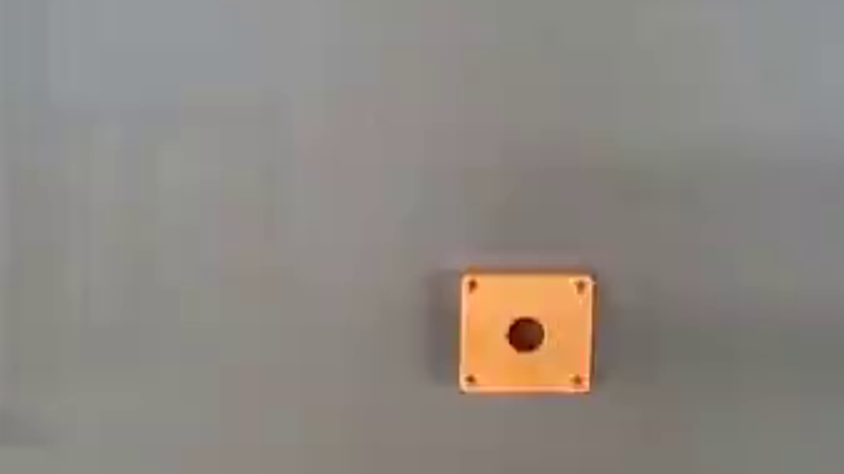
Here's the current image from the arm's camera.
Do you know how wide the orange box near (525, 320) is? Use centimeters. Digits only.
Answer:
7.9
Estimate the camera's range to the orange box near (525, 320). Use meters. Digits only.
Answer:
0.582
